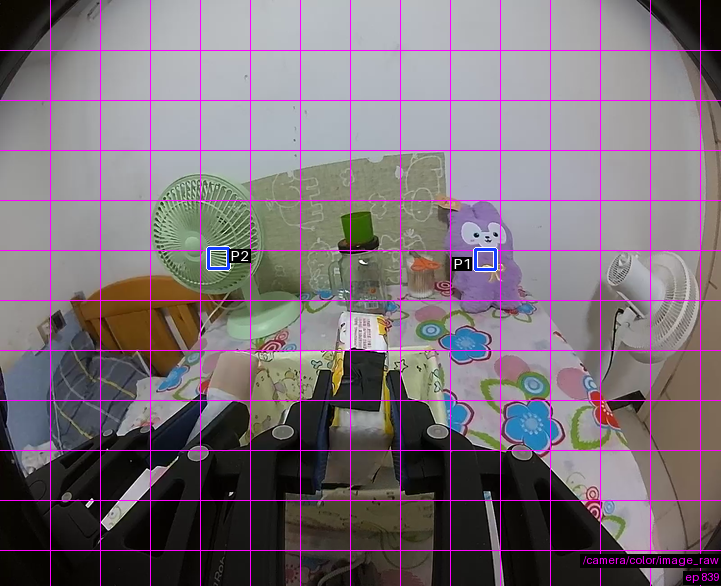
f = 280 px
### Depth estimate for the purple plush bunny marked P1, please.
approx. 452 millimetres

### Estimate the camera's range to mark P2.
approx. 394 millimetres

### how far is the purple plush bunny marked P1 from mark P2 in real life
approx. 449 millimetres

